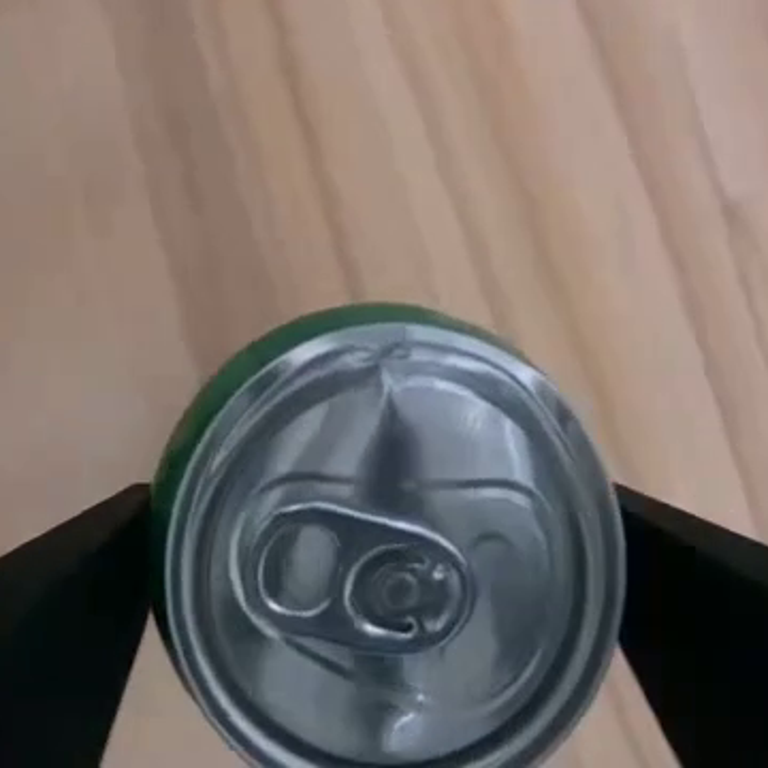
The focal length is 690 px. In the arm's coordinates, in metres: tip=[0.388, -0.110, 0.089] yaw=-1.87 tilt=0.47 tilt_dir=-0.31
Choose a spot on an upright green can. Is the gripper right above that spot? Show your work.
Upright green can: at (389, 560)
Where the gripper would land: (382, 505)
Error right in the picture: about -0.002 m
Error up in the picture: about -0.005 m
Picture right, in the arm's axes = (cos(yaw), sin(yaw)) = (cos(-1.87), sin(-1.87)) = (-0.295, -0.956)
Picture up, in the arm's axes = (-sin(yaw), cos(yaw)) = (0.956, -0.295)
Move = error right * picture right + error up * picture up = -0.002 * (-0.295, -0.956) + (-0.005) * (0.956, -0.295) = (-0.004, 0.003) m
Target = tip + move = (0.388, -0.110) + (-0.004, 0.003) = (0.384, -0.107) m
Length of the move = sqrt((-0.004)^2 + 0.003^2) = 0.005 m
Lined up (within 0.02 m)? 0.005 < 0.02, so yes
